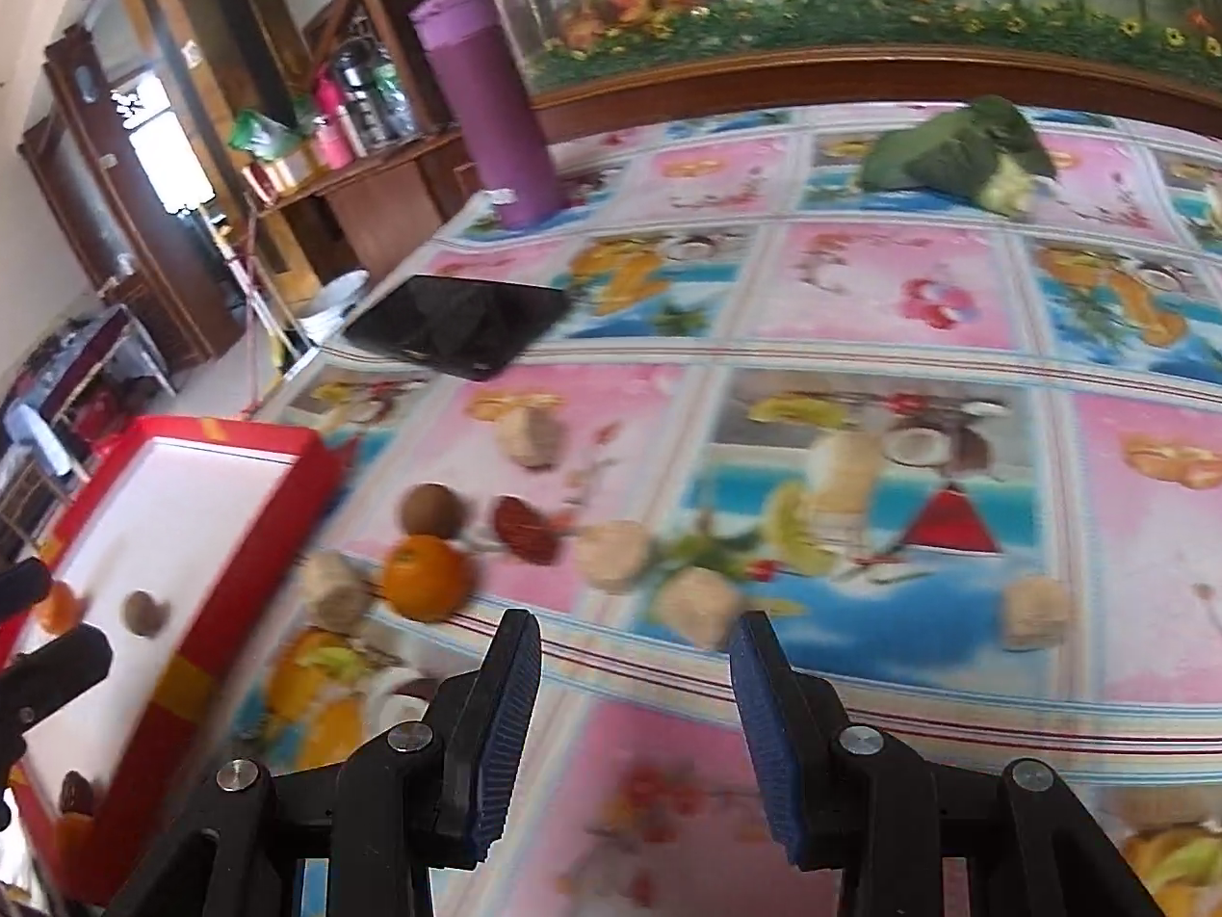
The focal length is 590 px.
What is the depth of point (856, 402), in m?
0.216
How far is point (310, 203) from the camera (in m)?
1.746
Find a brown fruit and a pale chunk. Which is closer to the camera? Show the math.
Brown fruit: at (144, 609), depth ≈ 21.7 cm
Pale chunk: at (697, 606), depth ≈ 16.0 cm
Compare the depths: 16.0 < 21.7
Closer: pale chunk
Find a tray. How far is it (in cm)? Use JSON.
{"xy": [247, 583], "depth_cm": 21.8}
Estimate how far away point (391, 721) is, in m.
0.176
